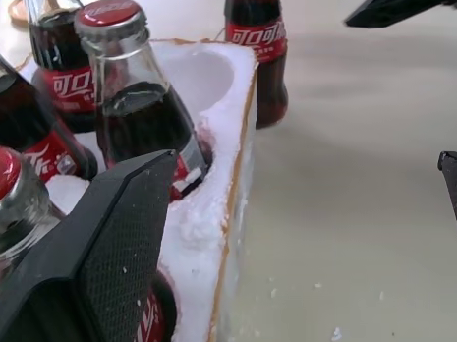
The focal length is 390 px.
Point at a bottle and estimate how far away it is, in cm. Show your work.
Pixel: (255, 25)
Endpoints: (225, 27), (281, 17)
Apparent size = sqrt((281 - 225)**2 + (27 - 17)**2) = 57 px
Physical size ~ 4.6 cm
Distance = focal length * physical size / apparent size = 390 * 4.6 / 57 = 31.5 cm
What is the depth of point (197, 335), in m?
0.15
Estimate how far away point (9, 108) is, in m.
0.19
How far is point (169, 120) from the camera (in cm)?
19.1
